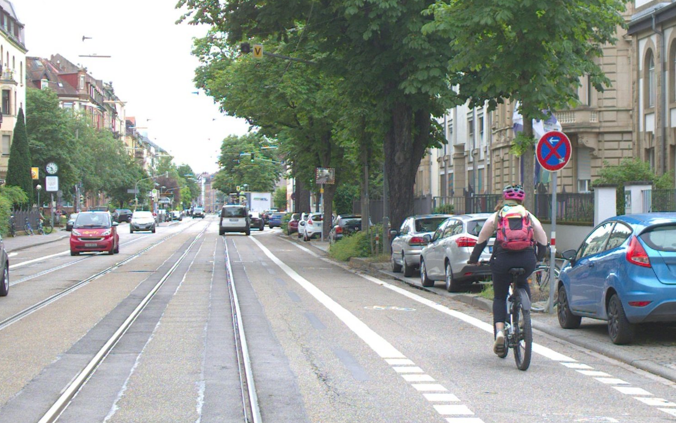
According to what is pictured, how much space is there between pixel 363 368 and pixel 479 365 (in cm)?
118

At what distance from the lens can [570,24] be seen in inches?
980

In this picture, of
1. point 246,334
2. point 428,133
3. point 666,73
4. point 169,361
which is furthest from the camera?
point 666,73

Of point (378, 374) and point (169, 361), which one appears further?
point (169, 361)

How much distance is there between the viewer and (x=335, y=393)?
42.3 feet

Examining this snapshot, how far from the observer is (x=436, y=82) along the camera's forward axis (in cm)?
3890

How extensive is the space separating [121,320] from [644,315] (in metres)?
7.08

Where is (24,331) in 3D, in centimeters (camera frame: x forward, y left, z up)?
(1901, 380, -145)

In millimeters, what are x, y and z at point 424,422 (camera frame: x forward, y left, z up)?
(11222, -613, -1491)

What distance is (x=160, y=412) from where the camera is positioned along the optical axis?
37.9 ft

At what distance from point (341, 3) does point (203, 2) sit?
4.38m

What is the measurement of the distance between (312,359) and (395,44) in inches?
1137

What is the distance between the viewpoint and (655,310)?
1708 centimetres

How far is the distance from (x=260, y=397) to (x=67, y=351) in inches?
176

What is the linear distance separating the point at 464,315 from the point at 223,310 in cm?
350

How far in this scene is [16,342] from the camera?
17.4 metres

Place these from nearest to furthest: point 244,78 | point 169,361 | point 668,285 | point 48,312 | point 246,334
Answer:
1. point 169,361
2. point 668,285
3. point 246,334
4. point 48,312
5. point 244,78

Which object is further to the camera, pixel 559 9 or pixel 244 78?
pixel 244 78

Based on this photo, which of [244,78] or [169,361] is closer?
[169,361]

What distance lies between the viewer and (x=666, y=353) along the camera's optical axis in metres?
16.7

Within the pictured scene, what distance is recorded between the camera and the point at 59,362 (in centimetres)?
1525

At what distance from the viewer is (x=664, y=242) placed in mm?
17352

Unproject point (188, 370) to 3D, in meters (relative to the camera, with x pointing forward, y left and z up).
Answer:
(14.45, 1.38, -1.45)
